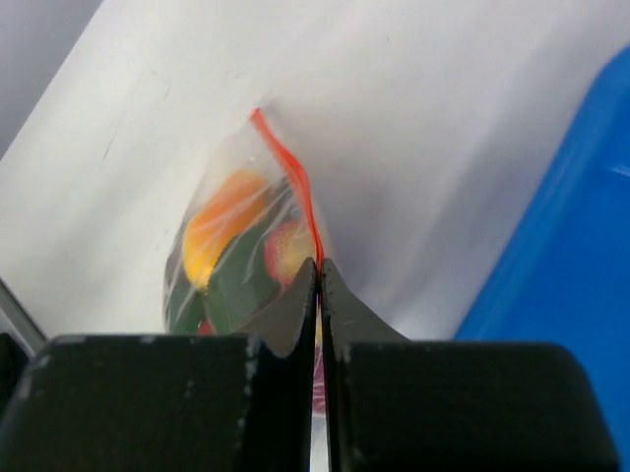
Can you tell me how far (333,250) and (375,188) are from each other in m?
0.068

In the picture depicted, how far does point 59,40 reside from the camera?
1.514 feet

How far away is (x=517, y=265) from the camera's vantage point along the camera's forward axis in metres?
0.302

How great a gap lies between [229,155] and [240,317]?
20.0 cm

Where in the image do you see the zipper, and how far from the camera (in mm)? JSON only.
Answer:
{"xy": [285, 162], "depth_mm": 357}

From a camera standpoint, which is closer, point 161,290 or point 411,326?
point 411,326

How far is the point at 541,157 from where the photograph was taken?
308 millimetres

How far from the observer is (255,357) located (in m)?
0.039

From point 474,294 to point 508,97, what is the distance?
166 millimetres

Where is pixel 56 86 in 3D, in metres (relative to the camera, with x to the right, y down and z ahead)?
(-0.316, -0.183, 0.457)

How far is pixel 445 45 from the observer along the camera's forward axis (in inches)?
13.12

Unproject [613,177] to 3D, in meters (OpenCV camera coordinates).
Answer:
(0.223, -0.046, 0.288)

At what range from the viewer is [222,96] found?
1.288 feet

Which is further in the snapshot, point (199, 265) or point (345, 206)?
point (345, 206)

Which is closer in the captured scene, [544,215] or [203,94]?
[544,215]

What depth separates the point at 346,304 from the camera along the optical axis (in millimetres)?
105

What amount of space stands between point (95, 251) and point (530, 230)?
437 millimetres

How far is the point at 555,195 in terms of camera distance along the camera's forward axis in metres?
0.294
